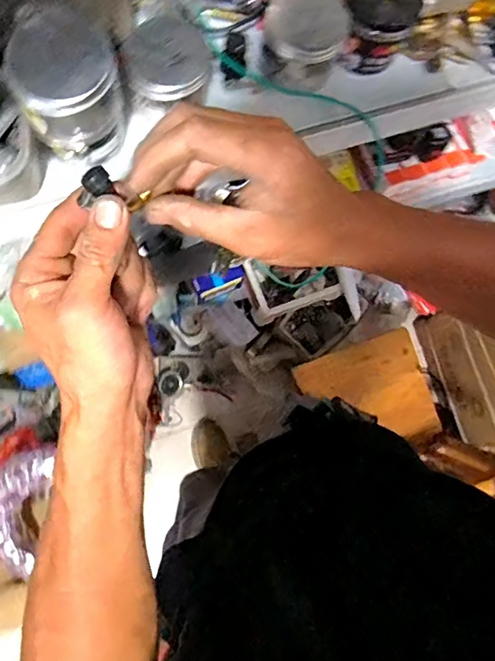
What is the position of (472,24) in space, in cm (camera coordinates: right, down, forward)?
(25.2, -34.6, 53.9)

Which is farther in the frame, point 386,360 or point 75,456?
point 386,360

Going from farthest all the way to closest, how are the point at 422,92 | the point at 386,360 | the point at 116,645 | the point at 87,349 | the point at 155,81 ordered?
the point at 386,360 > the point at 422,92 > the point at 155,81 > the point at 116,645 > the point at 87,349

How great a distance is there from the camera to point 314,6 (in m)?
0.456

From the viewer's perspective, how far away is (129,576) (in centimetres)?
32.7

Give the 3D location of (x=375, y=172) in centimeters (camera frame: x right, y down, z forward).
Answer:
(21.9, -27.6, 84.5)

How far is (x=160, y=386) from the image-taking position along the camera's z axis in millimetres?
1486

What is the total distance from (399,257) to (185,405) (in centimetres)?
124.7

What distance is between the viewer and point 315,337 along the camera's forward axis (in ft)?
4.795

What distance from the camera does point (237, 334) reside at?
1446mm

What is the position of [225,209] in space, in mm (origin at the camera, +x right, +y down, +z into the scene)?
(-13, -70, 272)

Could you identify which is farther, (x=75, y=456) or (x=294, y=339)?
(x=294, y=339)

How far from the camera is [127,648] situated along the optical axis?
326 mm

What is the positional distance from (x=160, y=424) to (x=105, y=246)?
1.254m

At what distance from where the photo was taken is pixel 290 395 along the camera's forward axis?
140.7 cm

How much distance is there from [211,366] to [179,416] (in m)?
0.179

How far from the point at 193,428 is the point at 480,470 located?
74.2cm

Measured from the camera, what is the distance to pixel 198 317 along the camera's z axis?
1.534 m

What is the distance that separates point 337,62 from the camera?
20.08 inches

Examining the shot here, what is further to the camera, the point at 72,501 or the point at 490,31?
the point at 490,31

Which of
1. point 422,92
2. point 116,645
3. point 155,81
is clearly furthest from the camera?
point 422,92

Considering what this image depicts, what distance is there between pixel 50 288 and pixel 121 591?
196 millimetres

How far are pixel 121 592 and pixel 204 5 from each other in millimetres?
531
